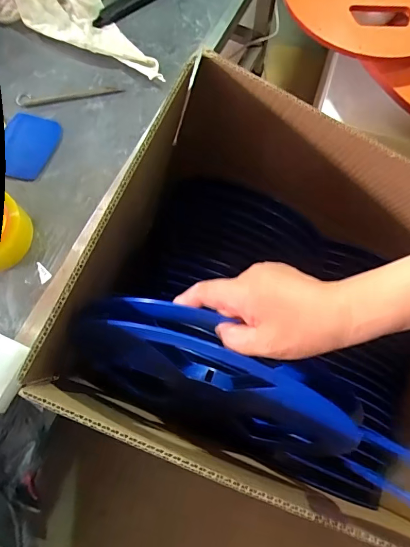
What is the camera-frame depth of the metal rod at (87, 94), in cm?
62.0
